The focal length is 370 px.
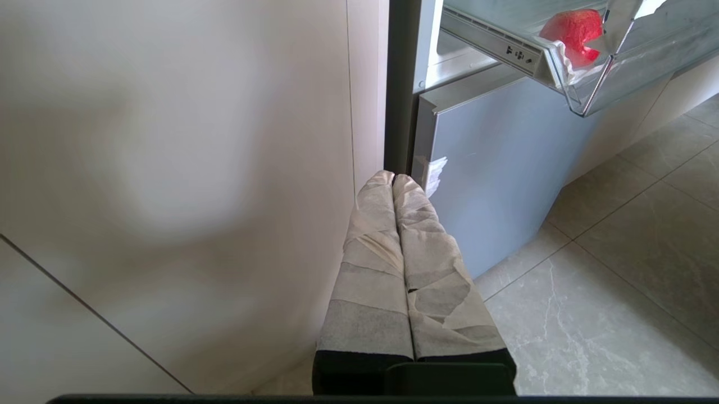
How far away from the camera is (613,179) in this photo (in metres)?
1.494

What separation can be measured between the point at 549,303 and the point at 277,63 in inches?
43.73

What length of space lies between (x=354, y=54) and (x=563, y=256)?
1116mm

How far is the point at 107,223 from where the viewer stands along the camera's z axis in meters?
0.433

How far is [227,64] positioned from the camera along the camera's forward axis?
400 mm

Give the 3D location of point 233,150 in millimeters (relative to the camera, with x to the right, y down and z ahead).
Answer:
(-160, -74, 471)

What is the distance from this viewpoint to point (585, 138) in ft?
3.093

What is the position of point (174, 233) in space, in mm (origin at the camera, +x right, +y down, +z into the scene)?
(-249, 35, 498)

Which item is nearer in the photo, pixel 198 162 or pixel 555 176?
pixel 198 162

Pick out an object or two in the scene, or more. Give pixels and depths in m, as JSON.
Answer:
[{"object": "red fruit", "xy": [570, 31], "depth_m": 0.447}, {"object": "fridge drawer", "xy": [618, 73], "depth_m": 0.413}]

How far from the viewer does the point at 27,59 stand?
0.306 meters

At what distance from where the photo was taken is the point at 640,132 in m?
1.484

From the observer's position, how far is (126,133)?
38.4cm

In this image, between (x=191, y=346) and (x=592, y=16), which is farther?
(x=191, y=346)

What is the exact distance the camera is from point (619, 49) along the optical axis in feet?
1.230

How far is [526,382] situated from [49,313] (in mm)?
1069

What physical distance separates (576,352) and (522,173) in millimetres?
592

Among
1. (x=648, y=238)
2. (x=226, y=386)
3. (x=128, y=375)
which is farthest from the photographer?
(x=648, y=238)
